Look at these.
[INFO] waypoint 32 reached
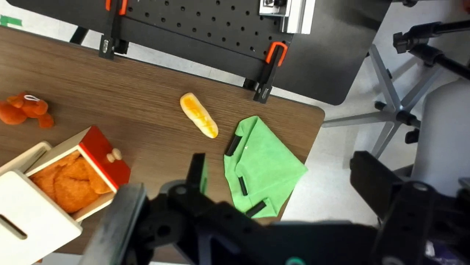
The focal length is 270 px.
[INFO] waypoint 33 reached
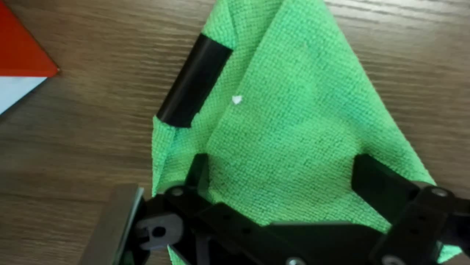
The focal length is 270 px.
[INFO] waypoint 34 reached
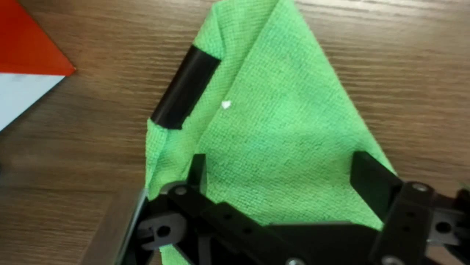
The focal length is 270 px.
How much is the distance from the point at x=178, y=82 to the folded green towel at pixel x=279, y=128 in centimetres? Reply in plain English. About 6.5 centimetres, straight-line.
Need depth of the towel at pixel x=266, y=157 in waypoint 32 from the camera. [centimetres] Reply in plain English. It's roughly 57.2 centimetres from the lens.
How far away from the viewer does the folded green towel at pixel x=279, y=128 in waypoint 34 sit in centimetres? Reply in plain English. 16.3 centimetres or so.
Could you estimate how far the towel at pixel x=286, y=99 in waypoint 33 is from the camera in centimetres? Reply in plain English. The depth is 14.8 centimetres.
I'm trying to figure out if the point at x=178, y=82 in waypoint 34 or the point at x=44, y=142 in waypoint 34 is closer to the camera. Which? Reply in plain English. That's the point at x=178, y=82 in waypoint 34.
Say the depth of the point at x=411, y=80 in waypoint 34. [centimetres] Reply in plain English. 16.6 centimetres.
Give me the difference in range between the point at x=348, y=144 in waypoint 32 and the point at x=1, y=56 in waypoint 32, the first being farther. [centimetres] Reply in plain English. 97.5 centimetres.
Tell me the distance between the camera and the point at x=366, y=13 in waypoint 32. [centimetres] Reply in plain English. Roughly 49.2 centimetres from the viewpoint.
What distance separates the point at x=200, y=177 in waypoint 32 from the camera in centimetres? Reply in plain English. That's 13.0 centimetres.
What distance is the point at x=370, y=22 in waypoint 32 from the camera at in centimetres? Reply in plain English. That's 49.9 centimetres.
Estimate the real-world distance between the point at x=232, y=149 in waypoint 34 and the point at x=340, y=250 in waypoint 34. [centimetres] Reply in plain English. Around 9.2 centimetres, point to point.
